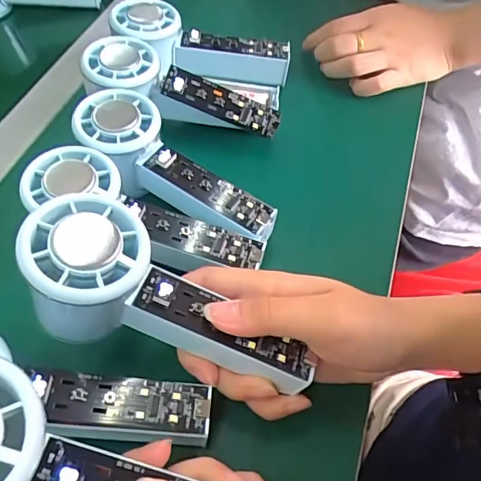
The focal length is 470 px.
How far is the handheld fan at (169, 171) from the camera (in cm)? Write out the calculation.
Opposite edges: (93, 94), (265, 242)
Physical span ≈ 15.4 cm
Apparent span = √((265 − 93)² + (242 − 94)²) = 227 px
Depth = focal length × physical span / apparent span = 470 × 15.4 / 227 = 31.9 cm
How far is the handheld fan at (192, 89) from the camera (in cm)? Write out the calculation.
Opposite edges: (81, 56), (280, 120)
Physical span ≈ 16.2 cm
Apparent span = √((280 − 81)² + (120 − 56)²) = 209 px
Depth = focal length × physical span / apparent span = 470 × 16.2 / 209 = 36.4 cm
